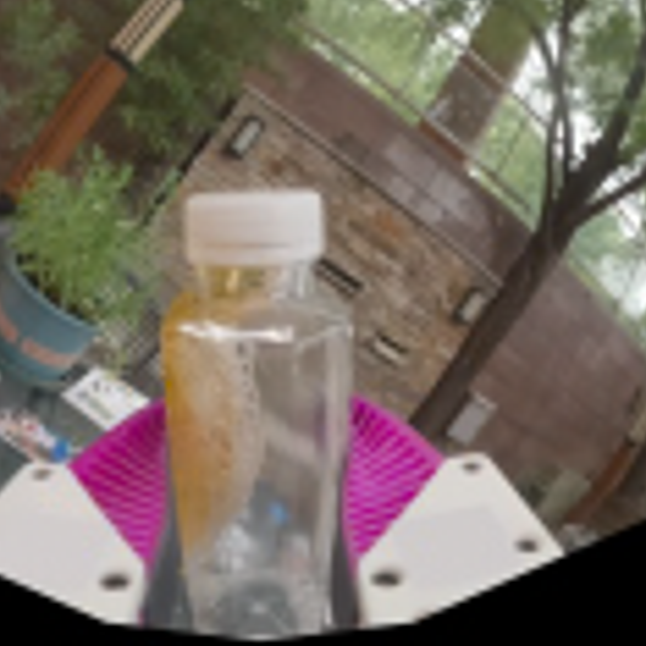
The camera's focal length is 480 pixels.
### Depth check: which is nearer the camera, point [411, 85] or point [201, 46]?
point [201, 46]

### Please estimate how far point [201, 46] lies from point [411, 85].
1.45 m

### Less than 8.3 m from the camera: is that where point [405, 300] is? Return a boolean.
true

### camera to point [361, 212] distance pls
3.21 m

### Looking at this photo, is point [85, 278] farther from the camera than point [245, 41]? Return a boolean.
false

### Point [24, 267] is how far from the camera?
0.47 m

